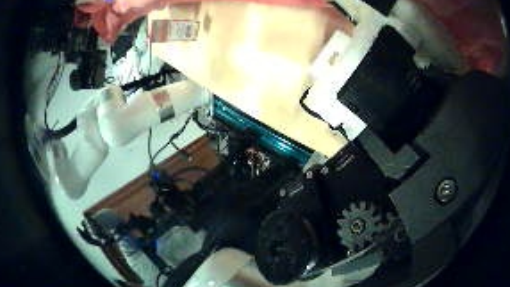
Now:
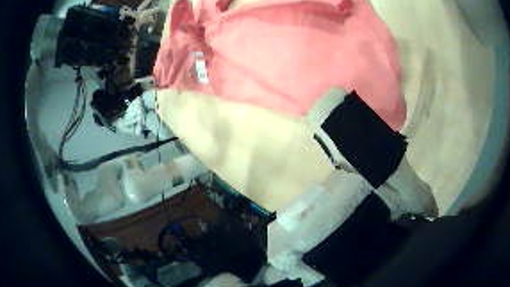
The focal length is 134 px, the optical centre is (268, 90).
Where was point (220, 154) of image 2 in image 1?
[221, 59]
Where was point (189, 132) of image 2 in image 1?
[183, 49]
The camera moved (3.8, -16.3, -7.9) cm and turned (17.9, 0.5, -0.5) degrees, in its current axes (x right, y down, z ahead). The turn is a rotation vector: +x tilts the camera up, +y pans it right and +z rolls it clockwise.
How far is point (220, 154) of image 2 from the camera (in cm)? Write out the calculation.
Same point in image 1: (221, 59)
Lens distortion: too large to triangulate
Depth by eye ~ 35.4 cm
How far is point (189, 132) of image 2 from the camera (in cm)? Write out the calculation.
Same point in image 1: (183, 49)
Lens distortion: too large to triangulate
Depth by eye ~ 43.2 cm
